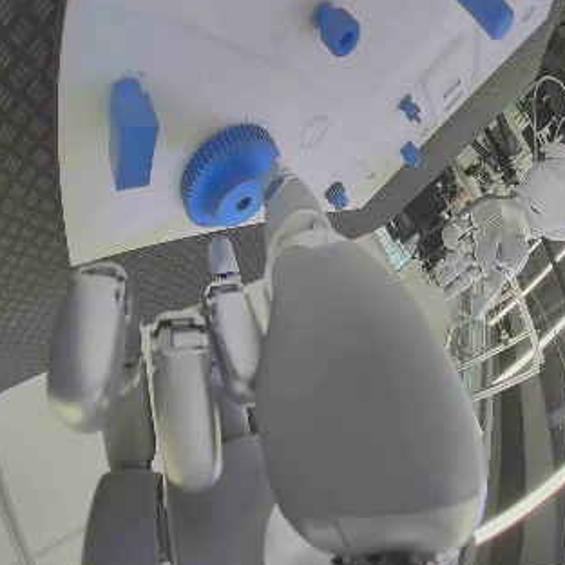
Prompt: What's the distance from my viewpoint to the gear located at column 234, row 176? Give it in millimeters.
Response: Around 117 millimeters.

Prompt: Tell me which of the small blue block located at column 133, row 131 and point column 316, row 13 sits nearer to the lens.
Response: the small blue block located at column 133, row 131

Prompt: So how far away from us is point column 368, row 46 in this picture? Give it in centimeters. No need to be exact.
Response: It's about 11 centimeters away.

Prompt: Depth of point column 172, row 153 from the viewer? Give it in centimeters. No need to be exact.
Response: Its depth is about 10 centimeters.

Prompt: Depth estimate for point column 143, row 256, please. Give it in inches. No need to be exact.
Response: Its depth is about 6 inches.

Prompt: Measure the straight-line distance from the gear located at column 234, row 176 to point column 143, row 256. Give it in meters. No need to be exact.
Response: Somewhere around 0.09 meters.

